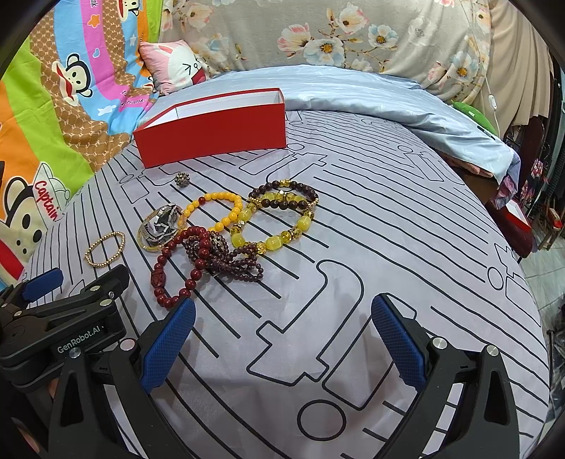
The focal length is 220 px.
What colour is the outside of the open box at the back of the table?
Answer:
Red
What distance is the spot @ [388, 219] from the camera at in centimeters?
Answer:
18.3 cm
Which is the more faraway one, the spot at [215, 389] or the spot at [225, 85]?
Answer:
the spot at [225, 85]
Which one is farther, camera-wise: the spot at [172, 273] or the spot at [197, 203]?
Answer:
the spot at [197, 203]
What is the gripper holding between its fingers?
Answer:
Nothing
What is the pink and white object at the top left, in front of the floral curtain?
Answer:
A pillow or cushion
